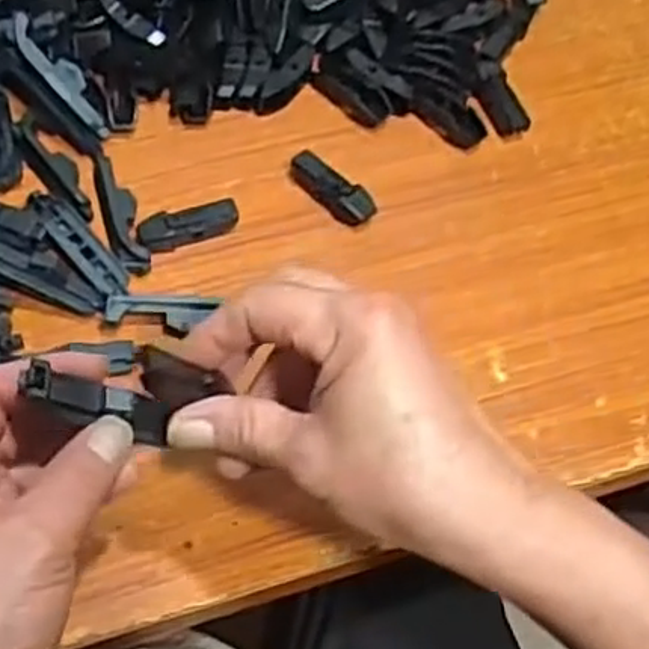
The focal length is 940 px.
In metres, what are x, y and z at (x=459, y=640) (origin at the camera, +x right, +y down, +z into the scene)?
(0.075, 0.175, 0.514)

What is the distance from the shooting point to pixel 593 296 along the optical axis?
1.700ft

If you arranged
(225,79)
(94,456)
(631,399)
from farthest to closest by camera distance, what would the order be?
(225,79), (631,399), (94,456)

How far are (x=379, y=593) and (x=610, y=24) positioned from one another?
1.215 feet

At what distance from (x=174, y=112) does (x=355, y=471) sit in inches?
12.09

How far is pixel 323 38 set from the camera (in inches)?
22.60

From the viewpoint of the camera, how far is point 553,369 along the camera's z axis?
1.620 feet

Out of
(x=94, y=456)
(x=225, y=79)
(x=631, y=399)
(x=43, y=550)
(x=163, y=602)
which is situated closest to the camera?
(x=43, y=550)

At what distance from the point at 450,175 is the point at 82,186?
202 millimetres

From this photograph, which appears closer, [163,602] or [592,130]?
[163,602]

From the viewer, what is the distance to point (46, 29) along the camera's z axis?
20.80 inches

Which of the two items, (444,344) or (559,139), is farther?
(559,139)

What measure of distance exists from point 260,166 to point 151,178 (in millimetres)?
60

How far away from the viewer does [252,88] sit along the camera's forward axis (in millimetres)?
548

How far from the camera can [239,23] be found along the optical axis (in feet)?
1.852

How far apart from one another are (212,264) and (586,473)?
0.212 meters

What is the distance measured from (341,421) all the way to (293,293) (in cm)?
4.7

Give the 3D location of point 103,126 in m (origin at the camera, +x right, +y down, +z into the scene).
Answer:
(-0.123, -0.108, 0.532)

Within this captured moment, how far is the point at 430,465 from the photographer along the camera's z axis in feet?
0.986

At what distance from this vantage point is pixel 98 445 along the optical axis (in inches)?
12.90

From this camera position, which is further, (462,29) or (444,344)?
(462,29)

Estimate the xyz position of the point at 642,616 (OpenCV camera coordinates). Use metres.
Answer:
(0.101, 0.093, 0.301)

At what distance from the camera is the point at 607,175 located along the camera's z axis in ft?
1.835
